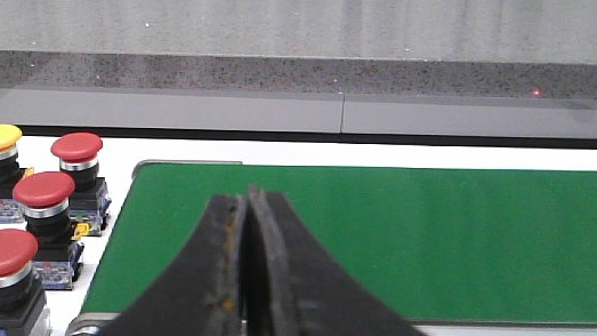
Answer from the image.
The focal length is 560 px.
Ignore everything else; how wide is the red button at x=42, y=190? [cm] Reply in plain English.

The width of the red button at x=42, y=190 is 3.7 centimetres.

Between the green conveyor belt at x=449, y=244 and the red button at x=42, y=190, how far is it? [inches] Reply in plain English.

Between the red button at x=42, y=190 and the green conveyor belt at x=449, y=244, the distance is 10.0 inches.

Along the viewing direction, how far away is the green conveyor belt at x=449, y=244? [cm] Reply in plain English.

The green conveyor belt at x=449, y=244 has a depth from the camera of 32.5 centimetres.

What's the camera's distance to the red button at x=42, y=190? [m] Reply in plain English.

Relative to the camera, the red button at x=42, y=190 sits at a depth of 0.364 metres.

